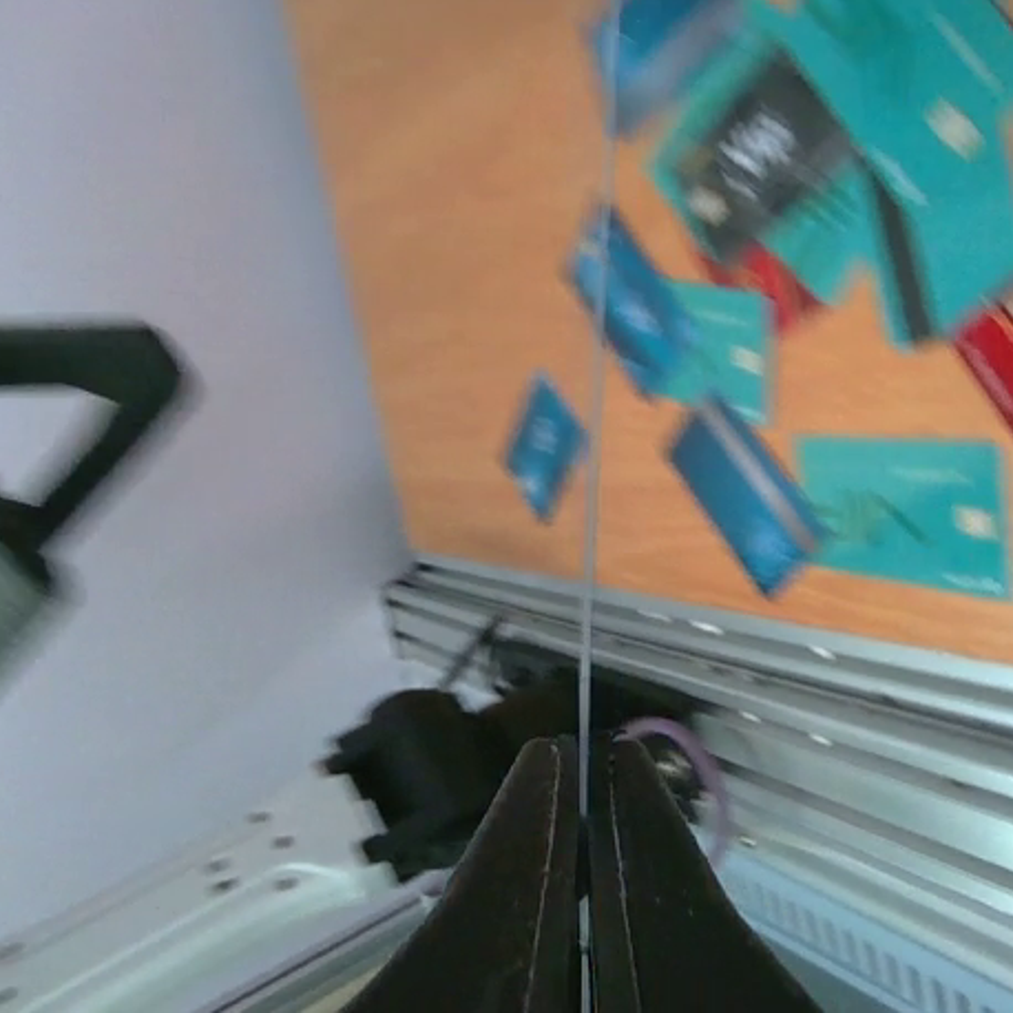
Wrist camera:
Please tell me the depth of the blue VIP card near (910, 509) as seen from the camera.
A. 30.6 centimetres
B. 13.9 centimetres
A.
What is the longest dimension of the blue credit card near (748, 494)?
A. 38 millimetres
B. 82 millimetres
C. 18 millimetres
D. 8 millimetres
B.
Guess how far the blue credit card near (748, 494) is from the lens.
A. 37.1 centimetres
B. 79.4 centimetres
A.
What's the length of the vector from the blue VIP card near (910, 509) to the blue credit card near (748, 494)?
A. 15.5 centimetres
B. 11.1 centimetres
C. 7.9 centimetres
C.
